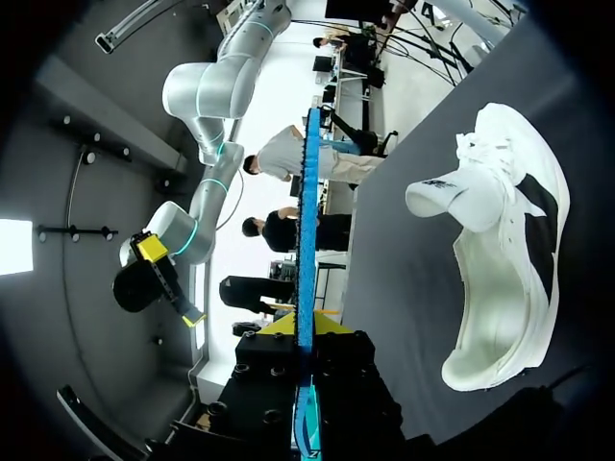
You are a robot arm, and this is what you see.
Query: How much more depth does pixel (x=288, y=76) have than pixel (x=231, y=303)?
Result: 3.9ft.
Query: Is it the case that pixel (x=353, y=91) is closer to the camera than pixel (x=357, y=191)?
Result: Nope.
Query: what is distance of pixel (x=209, y=317) to the camera
Result: 10.5ft.
Query: what depth is pixel (x=158, y=122) at
Result: 6.9ft.
